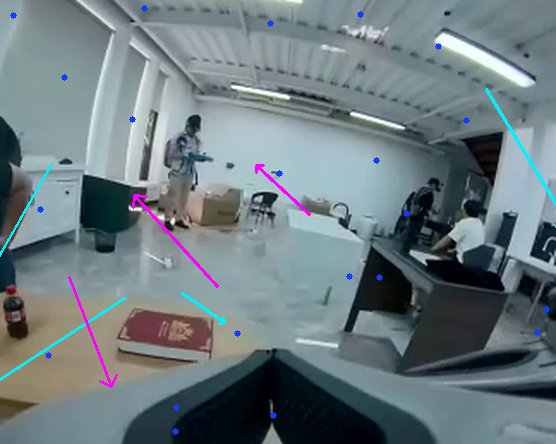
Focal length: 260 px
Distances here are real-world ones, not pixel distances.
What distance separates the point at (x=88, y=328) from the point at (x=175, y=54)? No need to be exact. ~4.7 metres
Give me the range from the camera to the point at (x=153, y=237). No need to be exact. ~3.0 metres
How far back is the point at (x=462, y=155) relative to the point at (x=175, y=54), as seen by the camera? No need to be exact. ~1.0 metres
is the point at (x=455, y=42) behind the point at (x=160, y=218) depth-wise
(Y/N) N
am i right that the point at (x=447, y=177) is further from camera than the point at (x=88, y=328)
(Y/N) Y
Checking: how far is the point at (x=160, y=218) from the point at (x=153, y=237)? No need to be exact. ~1.0 metres
